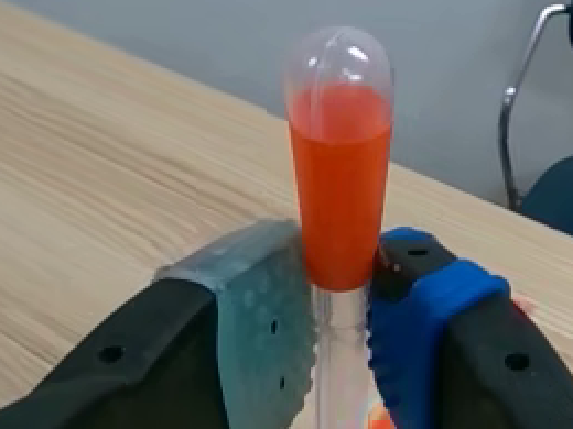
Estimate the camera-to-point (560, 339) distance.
36.6 cm
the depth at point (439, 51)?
104.0 cm
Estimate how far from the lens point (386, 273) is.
10.1 cm
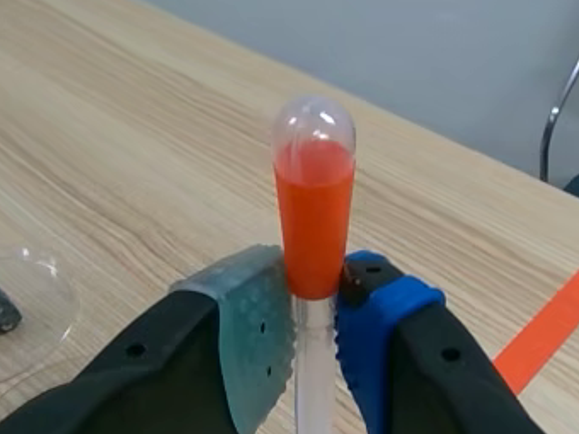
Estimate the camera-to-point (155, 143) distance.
46.1 cm
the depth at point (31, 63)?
55.7 cm
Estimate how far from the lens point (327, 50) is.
104.2 cm
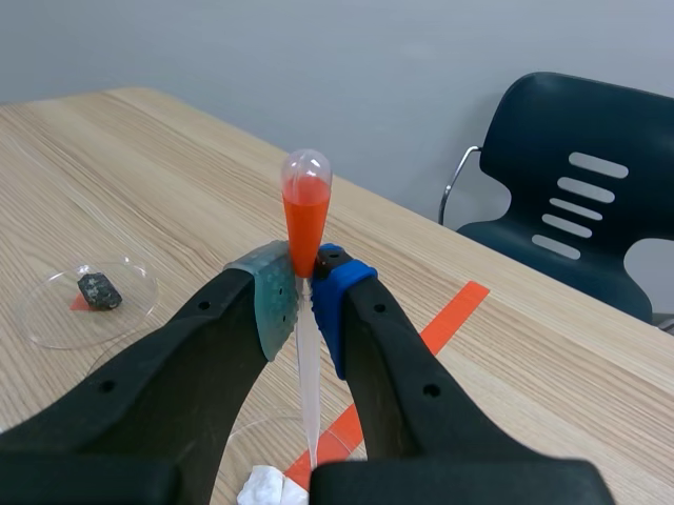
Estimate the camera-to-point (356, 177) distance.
107.2 cm
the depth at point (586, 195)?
84.3 cm
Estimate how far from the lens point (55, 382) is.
25.2 cm
